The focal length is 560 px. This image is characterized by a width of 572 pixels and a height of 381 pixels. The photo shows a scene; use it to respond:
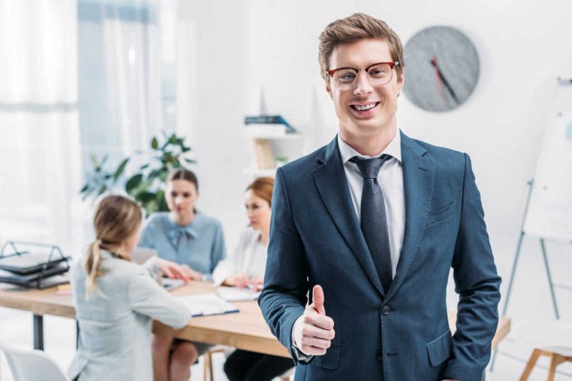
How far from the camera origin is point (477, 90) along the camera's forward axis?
3844mm

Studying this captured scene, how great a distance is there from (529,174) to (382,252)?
290 centimetres

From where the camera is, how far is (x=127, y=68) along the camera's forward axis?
500 cm

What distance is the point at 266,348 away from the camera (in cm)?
224

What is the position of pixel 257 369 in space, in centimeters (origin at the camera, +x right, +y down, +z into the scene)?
(-13, 82, 257)

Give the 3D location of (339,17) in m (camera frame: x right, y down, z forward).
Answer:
(0.42, -1.35, 4.36)

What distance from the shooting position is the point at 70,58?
15.6ft

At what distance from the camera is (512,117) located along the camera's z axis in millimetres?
3734

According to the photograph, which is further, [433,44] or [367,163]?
[433,44]

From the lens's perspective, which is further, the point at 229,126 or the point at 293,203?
the point at 229,126

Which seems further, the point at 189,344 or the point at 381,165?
the point at 189,344

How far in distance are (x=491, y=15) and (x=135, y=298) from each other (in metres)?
2.95

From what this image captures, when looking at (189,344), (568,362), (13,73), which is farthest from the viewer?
(13,73)

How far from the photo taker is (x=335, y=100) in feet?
4.09

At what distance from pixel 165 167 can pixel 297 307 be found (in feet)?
11.3

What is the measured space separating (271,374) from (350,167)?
1.57 meters

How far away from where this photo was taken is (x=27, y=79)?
459 centimetres

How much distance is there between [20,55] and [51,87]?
1.08ft

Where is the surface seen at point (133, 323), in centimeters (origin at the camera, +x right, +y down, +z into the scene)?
(-64, 56, 234)

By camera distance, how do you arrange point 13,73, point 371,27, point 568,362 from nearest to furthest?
point 371,27
point 568,362
point 13,73

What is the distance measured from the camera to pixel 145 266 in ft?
8.68

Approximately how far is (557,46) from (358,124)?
292 centimetres

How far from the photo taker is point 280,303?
125 centimetres
